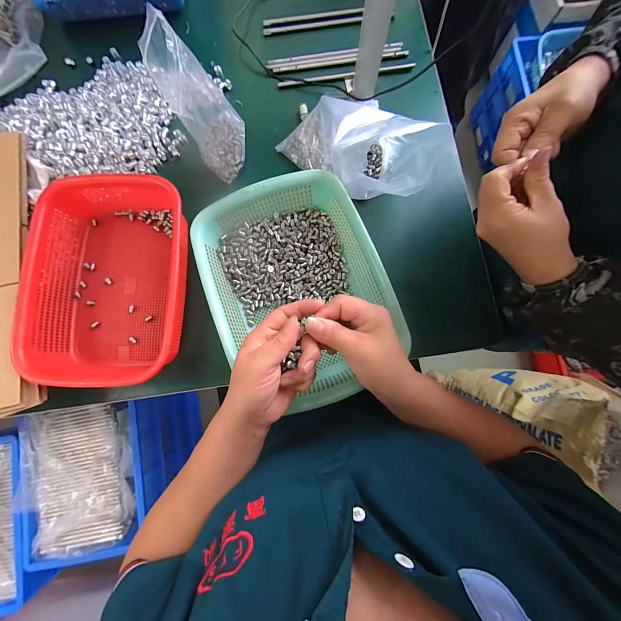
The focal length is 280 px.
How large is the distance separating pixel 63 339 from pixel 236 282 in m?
0.271

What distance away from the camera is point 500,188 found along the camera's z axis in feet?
0.806

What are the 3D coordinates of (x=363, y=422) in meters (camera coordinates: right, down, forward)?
(0.061, 0.131, 0.329)

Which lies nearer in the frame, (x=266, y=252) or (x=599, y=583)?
(x=599, y=583)

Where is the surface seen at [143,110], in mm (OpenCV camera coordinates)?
(-288, -345, 486)

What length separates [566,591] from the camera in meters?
0.157

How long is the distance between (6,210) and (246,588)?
56.1 cm

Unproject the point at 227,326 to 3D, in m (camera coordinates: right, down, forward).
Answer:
(-0.108, 0.021, 0.366)

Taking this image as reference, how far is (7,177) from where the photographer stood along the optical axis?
41.1 cm

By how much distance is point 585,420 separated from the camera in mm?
602

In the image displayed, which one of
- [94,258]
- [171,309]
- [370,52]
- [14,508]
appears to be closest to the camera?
[171,309]

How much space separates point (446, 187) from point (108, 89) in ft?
2.003

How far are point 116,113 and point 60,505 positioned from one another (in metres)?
0.910

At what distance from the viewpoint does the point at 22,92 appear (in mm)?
499

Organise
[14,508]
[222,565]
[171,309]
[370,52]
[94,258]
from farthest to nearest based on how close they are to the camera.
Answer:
[14,508], [94,258], [370,52], [171,309], [222,565]

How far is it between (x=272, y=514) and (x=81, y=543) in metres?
0.831

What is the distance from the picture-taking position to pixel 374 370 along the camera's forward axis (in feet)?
0.887

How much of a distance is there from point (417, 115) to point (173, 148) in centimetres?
43.8

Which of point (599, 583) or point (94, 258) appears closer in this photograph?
point (599, 583)

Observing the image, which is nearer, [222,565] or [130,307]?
[222,565]

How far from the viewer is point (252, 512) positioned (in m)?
0.233

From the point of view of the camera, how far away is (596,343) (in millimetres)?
256

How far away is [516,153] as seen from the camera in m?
0.270
